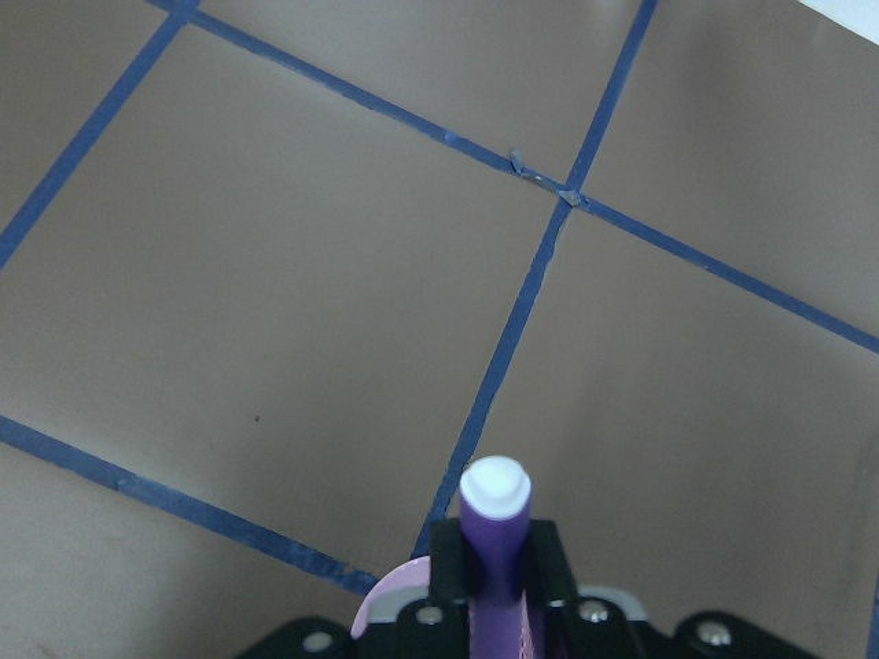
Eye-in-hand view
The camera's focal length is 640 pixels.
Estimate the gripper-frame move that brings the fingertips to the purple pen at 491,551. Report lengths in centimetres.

Left by 0.1 cm / up by 0.7 cm / back by 0.9 cm.

